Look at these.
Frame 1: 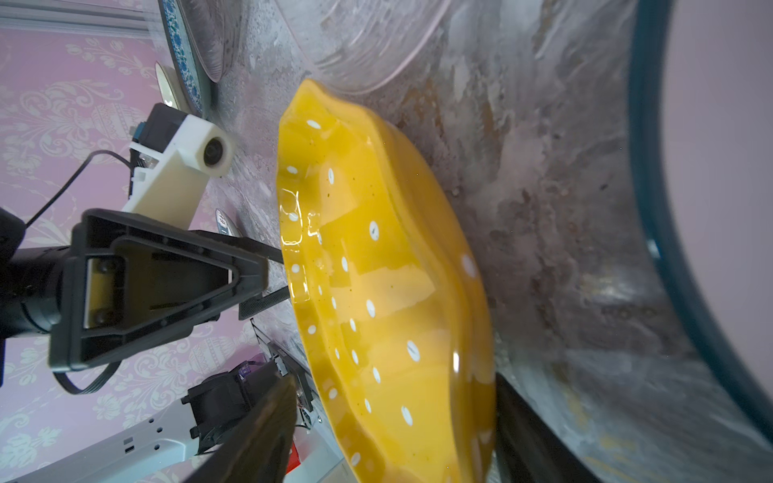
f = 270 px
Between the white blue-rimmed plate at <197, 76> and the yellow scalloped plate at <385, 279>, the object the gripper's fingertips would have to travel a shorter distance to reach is the yellow scalloped plate.
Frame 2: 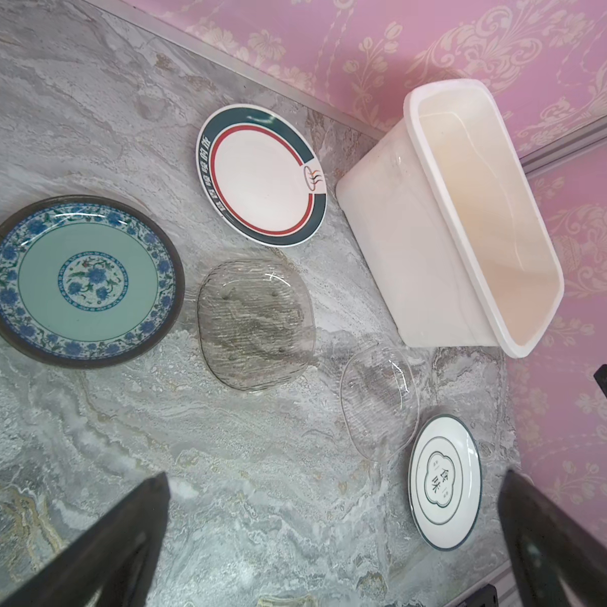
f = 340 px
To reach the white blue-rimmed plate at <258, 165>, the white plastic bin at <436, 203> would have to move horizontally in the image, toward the left.
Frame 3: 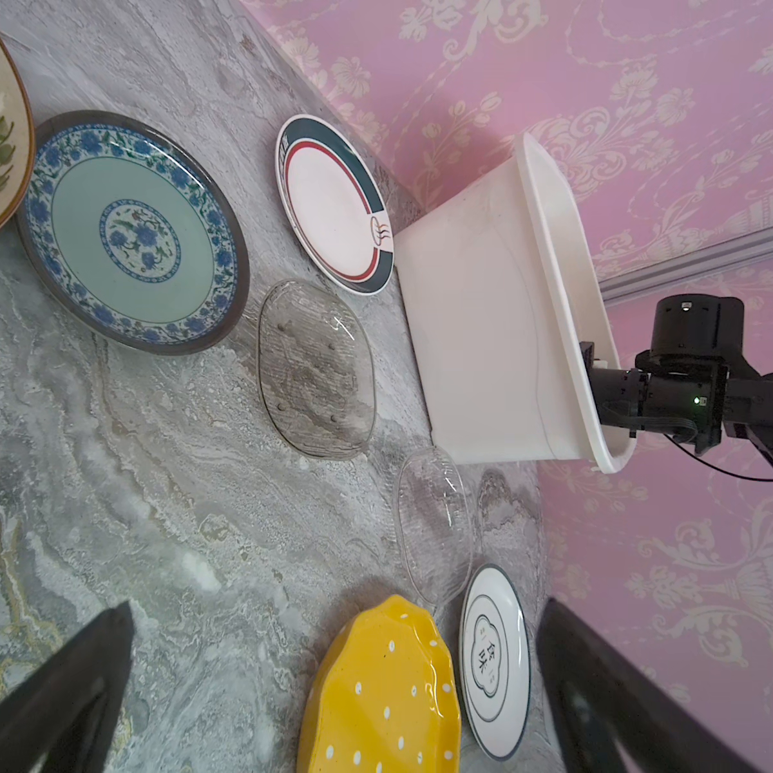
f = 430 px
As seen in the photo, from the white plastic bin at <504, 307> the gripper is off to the left.
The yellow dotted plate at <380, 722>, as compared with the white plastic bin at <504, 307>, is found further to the left in the image.
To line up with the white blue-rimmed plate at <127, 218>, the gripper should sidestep left.
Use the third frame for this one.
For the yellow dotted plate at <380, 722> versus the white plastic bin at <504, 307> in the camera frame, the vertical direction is down.
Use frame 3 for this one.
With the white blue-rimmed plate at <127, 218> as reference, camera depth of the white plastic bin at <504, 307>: farther.
